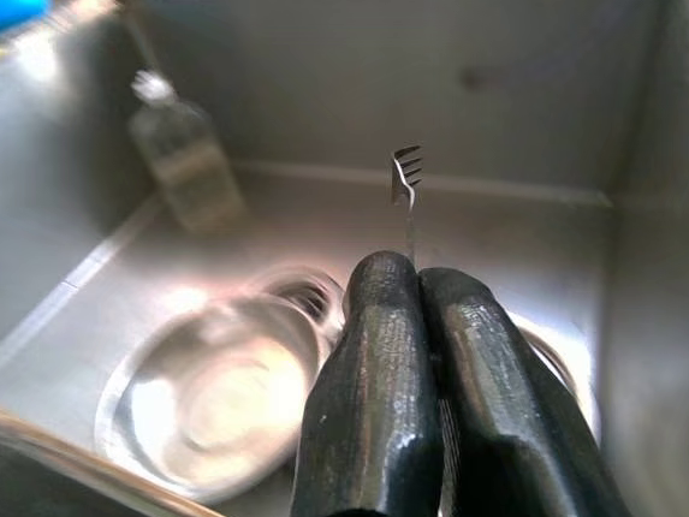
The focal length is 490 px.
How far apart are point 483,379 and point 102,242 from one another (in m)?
0.59

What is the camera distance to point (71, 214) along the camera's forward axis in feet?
1.73

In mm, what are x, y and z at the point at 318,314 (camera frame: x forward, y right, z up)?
(456, -24, -54)

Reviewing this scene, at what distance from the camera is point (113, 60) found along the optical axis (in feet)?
1.77

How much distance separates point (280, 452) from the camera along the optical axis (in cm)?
35.2

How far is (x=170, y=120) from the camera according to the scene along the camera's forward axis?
50.4cm

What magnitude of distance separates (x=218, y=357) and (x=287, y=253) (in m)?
0.14

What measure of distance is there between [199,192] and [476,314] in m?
0.53

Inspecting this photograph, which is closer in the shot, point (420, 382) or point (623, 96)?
point (420, 382)

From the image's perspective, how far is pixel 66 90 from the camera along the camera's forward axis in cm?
50.1

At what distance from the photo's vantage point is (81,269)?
547 millimetres

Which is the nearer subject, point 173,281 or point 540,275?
point 540,275

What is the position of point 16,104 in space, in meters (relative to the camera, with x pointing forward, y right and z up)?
(0.462, -0.313, 0.147)

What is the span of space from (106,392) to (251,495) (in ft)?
0.58

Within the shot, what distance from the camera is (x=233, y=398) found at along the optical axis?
40.5 centimetres

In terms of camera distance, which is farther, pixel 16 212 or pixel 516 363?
pixel 16 212

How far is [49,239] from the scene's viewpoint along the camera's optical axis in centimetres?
51.1

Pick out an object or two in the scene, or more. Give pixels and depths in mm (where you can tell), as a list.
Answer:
- shallow steel bowl (214, 409): 402 mm
- metal fork (407, 182)
